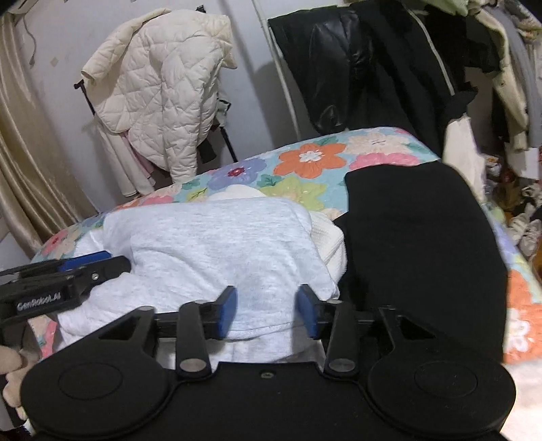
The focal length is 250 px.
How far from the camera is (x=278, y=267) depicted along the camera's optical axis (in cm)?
12.5

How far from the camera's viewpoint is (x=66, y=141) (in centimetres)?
112.3

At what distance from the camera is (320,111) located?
0.756 meters

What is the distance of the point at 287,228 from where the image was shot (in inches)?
5.49

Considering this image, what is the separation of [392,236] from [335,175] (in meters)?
0.277

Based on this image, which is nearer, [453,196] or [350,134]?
[453,196]

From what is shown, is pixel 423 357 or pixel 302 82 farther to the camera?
pixel 302 82

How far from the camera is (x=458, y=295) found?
0.503ft

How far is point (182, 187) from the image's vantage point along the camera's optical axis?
0.646 metres

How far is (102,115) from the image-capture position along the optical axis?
68.3 cm

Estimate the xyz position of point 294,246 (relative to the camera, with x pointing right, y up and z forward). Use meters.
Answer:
(0.015, -0.005, 0.131)

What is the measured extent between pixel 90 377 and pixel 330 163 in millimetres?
524

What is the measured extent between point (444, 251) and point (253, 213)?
168 millimetres

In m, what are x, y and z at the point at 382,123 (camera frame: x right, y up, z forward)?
(0.386, 0.373, 0.717)

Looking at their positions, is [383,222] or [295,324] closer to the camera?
[295,324]

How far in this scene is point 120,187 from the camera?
95.2cm

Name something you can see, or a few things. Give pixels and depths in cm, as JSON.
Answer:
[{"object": "cream quilted jacket", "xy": [163, 88], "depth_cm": 64.3}, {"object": "folded black garment", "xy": [417, 244], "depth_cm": 19.4}, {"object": "folded light grey garment", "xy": [220, 244], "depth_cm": 14.0}]

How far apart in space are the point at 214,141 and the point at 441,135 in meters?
0.844
